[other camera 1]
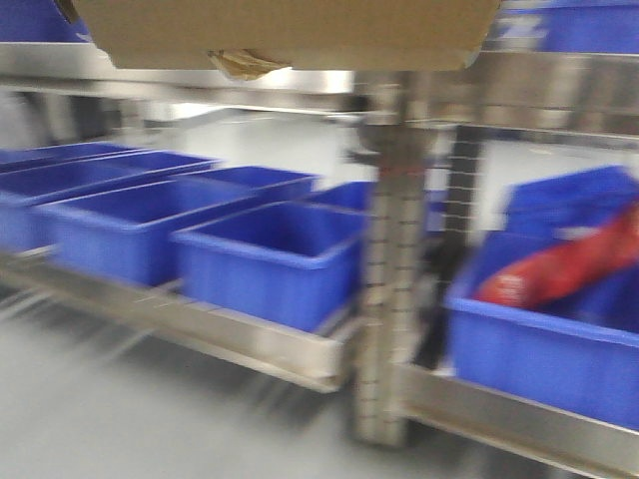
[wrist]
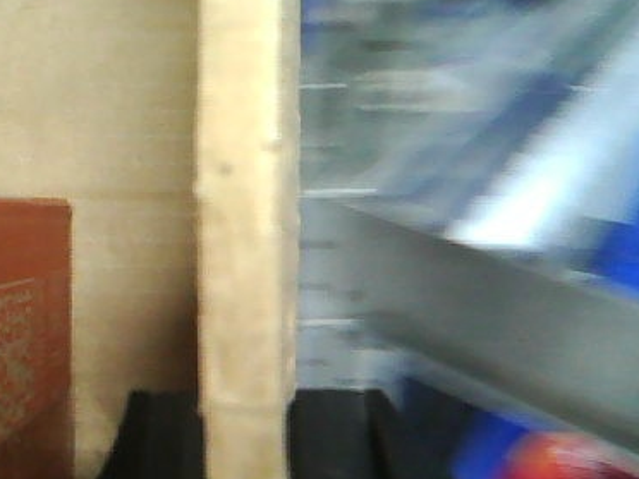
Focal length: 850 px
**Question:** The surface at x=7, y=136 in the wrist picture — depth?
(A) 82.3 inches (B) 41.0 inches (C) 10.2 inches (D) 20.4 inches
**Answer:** (C)

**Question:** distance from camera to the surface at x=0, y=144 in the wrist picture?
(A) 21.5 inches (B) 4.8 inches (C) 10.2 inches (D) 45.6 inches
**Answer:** (C)

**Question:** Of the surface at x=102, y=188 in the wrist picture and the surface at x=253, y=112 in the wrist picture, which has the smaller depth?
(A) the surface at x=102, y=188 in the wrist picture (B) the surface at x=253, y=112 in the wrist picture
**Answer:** (B)

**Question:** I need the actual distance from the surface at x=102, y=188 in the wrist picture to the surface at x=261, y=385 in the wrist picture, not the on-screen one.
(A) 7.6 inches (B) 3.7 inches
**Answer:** (A)

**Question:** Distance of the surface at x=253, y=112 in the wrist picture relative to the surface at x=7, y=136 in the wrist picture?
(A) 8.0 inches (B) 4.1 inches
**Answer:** (A)

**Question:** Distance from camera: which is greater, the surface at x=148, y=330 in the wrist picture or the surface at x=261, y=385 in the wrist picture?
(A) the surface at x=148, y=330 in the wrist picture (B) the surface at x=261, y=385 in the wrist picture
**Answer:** (A)

